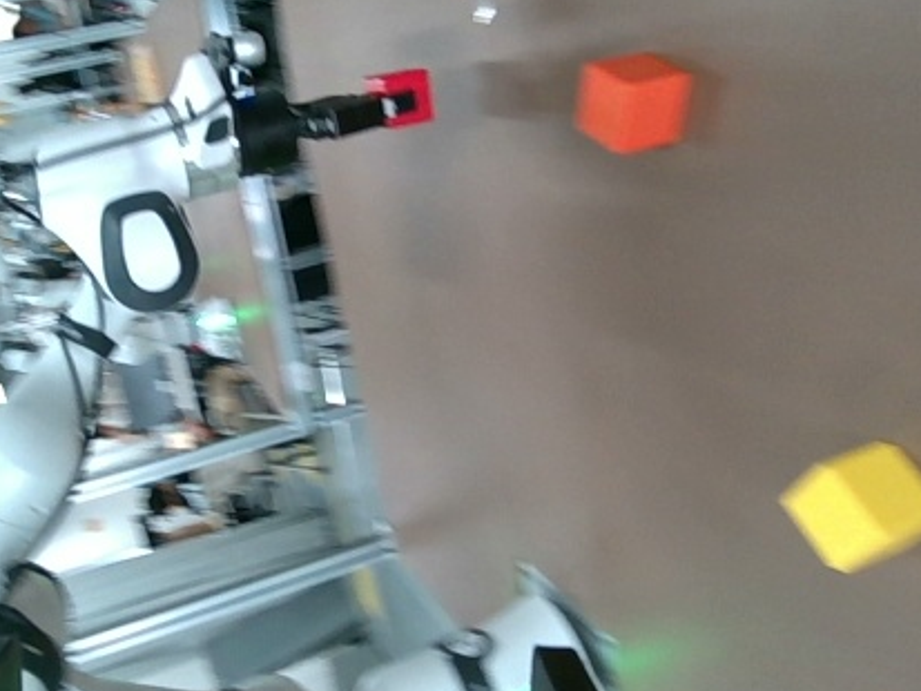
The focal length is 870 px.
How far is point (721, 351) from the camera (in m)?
0.62
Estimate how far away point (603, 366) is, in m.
0.78
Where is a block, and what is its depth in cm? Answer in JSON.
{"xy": [861, 507], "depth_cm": 47.6}
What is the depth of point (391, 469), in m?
1.54
